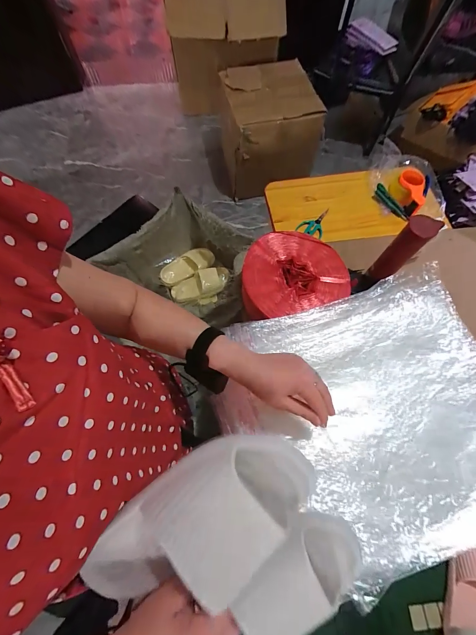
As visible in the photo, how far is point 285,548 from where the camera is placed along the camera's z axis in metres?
0.262

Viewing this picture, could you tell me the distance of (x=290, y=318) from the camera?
511 mm

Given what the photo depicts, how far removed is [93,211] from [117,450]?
2.056m

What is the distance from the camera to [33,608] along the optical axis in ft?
0.681

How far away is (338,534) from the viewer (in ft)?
0.906

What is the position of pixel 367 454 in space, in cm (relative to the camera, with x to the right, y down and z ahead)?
(19.4, 20.6, 41.3)

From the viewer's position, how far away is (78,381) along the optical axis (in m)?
0.243

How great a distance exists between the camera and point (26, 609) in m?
0.203

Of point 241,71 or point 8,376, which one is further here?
point 241,71

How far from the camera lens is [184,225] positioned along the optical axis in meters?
1.109

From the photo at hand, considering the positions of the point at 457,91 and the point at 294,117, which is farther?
the point at 457,91

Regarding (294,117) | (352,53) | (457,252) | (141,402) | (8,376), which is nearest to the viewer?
(8,376)

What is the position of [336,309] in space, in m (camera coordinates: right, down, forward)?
(0.185, -0.015, 0.517)

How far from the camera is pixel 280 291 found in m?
0.689

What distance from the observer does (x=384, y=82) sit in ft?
5.413

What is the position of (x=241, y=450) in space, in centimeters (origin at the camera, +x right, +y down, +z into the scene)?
(0.4, 12.9, 26.7)

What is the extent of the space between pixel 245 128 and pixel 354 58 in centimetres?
85.1

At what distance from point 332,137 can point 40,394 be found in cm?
251.9

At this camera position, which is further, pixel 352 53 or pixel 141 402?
pixel 352 53

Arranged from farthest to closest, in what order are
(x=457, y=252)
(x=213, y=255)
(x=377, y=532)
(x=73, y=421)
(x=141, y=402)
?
(x=213, y=255)
(x=457, y=252)
(x=377, y=532)
(x=141, y=402)
(x=73, y=421)

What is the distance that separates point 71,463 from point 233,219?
5.797 ft

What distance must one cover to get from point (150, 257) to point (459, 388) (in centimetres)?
95.7

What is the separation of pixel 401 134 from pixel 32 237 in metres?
2.368
